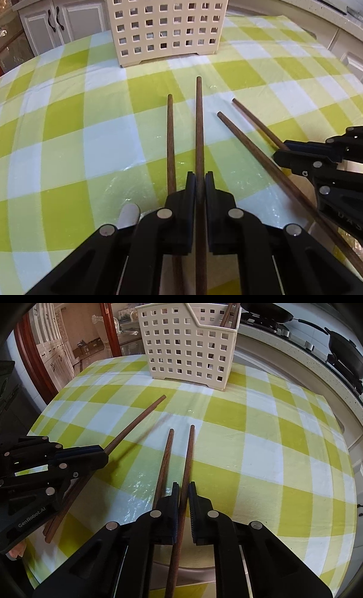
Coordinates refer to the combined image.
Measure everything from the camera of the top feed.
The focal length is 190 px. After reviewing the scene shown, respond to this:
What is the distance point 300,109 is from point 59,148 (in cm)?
28.0

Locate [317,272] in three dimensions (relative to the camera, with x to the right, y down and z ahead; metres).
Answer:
(0.047, 0.048, 0.042)

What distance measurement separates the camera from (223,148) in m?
0.17

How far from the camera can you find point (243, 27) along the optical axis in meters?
0.30

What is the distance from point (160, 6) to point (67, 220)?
0.756 feet

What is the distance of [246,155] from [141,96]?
0.417 ft

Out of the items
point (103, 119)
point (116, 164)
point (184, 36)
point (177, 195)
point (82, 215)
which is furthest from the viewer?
point (184, 36)

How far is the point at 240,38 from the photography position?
27.6cm

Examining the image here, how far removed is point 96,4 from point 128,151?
2.263ft

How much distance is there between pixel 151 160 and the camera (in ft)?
0.52

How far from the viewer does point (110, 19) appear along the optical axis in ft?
0.52

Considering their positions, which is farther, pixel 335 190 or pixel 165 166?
pixel 165 166

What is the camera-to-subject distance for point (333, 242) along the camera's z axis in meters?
0.11

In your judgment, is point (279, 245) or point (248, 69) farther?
point (248, 69)

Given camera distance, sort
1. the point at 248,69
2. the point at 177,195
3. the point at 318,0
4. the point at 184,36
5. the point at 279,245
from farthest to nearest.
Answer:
the point at 318,0 → the point at 248,69 → the point at 184,36 → the point at 177,195 → the point at 279,245

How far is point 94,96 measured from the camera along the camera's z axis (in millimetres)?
197

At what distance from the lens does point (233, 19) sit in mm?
325

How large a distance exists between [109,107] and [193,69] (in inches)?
4.43

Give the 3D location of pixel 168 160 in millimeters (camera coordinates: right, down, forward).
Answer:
(-11, 12, 159)

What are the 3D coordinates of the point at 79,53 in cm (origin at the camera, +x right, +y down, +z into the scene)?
(-17.4, -15.0, 24.8)

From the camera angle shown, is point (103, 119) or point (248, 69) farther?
point (248, 69)

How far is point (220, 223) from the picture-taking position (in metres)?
0.08

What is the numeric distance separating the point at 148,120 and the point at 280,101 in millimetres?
157
